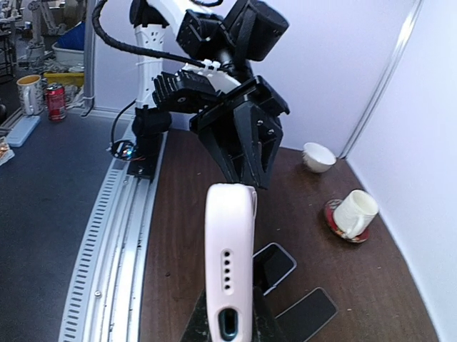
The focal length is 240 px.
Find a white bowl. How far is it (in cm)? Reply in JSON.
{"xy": [318, 156], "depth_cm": 78.3}
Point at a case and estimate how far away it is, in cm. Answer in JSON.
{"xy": [230, 243], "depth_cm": 5.5}
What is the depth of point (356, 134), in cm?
90.8
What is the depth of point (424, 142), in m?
0.588
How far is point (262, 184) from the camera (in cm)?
21.7
